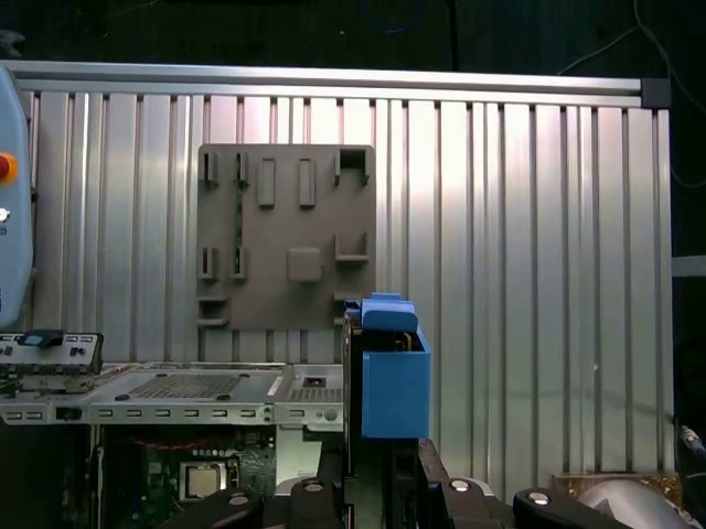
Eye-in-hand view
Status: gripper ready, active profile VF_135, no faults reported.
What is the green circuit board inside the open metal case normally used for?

Connecting a computer's components

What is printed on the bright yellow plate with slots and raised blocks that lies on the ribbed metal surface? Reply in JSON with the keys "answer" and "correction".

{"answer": null, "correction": "The plate with slots and raised blocks is grey-brown, not bright yellow, and no printing is visible on it."}

Need depth of the spot @ 394,387 from the camera. Give it in inches. Number only.

4.8

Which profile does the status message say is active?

VF_135

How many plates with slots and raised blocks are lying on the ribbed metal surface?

One

